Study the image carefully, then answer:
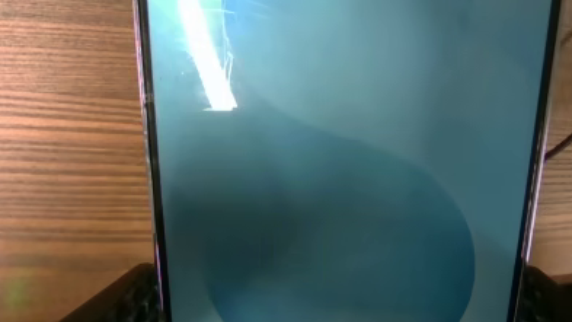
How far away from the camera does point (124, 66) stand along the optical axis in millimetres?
217

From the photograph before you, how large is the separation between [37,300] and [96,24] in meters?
0.227

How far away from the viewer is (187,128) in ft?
0.274

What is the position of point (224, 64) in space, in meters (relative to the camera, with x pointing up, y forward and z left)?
(0.016, 0.078, 0.010)

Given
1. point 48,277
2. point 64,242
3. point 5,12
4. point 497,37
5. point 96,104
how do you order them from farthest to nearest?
point 48,277 → point 64,242 → point 96,104 → point 5,12 → point 497,37

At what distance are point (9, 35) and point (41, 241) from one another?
14.2cm

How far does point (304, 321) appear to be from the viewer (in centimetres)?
9.4

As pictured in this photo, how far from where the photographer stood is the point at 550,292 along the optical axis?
7.9 cm

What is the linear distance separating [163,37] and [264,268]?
0.045m

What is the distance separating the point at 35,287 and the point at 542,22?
13.71 inches

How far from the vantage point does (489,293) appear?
89 millimetres

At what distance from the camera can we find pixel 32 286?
0.332 metres

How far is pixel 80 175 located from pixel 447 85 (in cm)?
23.1

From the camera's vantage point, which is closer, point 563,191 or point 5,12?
point 5,12

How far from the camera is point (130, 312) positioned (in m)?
0.084

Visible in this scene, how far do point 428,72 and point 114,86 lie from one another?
18.1 cm

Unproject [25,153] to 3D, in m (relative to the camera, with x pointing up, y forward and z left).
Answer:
(0.004, 0.247, 0.127)

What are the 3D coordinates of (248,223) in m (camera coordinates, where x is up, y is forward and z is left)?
(-0.011, 0.089, 0.007)

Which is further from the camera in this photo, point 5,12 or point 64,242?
point 64,242

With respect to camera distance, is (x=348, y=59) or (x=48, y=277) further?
(x=48, y=277)

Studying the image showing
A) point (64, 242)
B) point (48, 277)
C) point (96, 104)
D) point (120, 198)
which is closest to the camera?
point (96, 104)

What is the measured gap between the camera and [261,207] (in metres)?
0.088

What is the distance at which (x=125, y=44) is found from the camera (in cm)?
20.9
